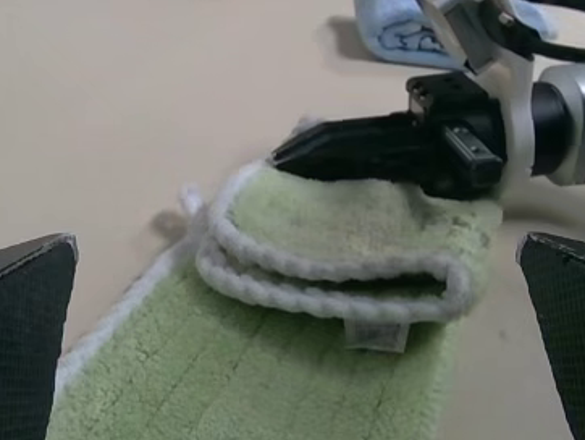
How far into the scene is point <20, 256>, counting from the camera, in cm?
About 8.4 cm

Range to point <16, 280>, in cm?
About 7.9 cm

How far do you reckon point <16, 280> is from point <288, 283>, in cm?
About 15.9 cm

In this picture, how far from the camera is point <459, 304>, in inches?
About 8.6 in

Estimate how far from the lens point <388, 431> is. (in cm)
About 20.6 cm

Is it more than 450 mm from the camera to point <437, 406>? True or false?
False

